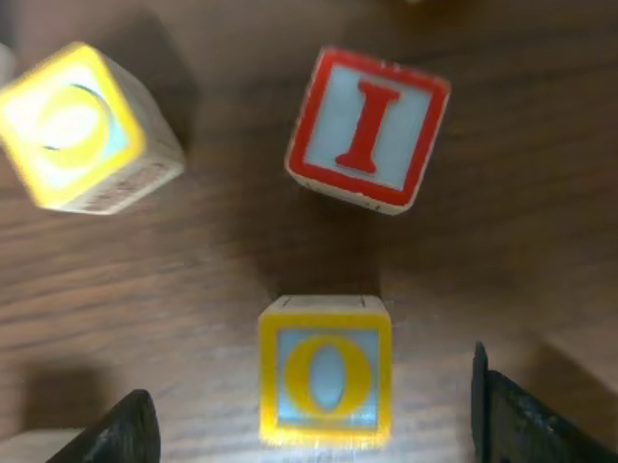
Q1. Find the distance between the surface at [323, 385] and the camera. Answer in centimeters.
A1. Its depth is about 10.9 centimeters.

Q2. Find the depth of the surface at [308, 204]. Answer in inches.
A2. 5.6 inches or so.

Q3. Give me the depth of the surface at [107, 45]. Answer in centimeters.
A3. 14.9 centimeters, roughly.

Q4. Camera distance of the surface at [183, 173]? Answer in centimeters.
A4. 14.6 centimeters, roughly.

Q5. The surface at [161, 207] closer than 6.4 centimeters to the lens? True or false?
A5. false

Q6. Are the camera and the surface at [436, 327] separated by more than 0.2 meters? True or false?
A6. false

